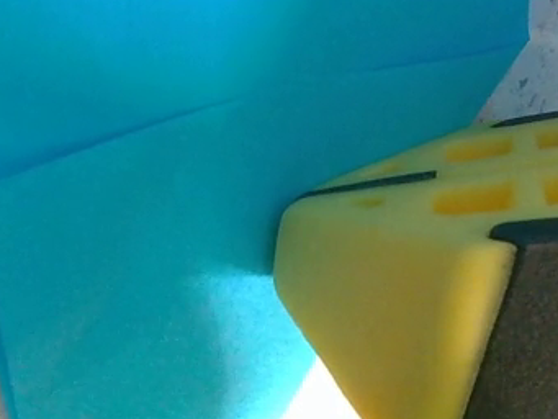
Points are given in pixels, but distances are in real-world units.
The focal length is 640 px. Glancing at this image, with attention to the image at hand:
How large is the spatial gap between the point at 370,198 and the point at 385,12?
0.096ft

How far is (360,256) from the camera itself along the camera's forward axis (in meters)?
0.078

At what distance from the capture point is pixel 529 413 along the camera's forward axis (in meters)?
0.067

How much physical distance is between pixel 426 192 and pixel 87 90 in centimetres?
4.3

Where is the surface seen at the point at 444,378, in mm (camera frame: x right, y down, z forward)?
(18, 19, 69)

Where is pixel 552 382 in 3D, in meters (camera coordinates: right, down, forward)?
(0.029, 0.018, 0.065)

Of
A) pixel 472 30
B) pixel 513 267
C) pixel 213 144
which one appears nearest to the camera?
pixel 513 267

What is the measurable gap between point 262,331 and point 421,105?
0.147 ft

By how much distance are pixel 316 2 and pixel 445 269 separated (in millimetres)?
42

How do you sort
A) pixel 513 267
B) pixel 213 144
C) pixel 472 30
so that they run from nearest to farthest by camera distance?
pixel 513 267 → pixel 213 144 → pixel 472 30

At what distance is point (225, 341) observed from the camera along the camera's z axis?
97 mm

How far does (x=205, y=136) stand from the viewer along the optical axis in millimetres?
84

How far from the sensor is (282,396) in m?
0.108

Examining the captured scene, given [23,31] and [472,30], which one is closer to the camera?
[23,31]

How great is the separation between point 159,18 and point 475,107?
0.061 m

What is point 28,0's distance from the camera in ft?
0.220

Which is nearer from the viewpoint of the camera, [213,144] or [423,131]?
[213,144]

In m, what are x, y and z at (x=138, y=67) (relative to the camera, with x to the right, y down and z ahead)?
(-0.016, -0.016, 0.076)

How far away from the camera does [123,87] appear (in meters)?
0.076

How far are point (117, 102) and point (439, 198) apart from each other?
0.041 m

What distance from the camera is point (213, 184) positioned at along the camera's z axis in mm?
87

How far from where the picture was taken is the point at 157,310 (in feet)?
0.288

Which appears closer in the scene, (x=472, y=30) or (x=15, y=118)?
(x=15, y=118)
